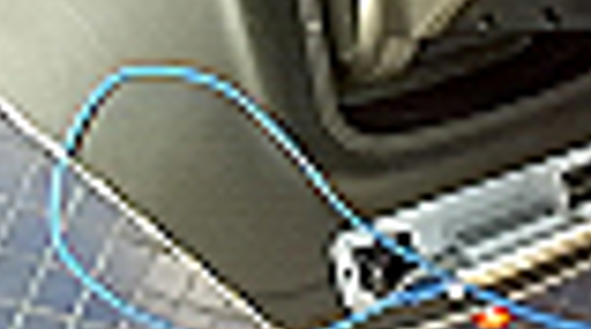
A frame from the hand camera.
depth at pixel (445, 63):
438 millimetres
pixel (310, 317) observed depth:
413 millimetres
depth of pixel (18, 257):
680 millimetres
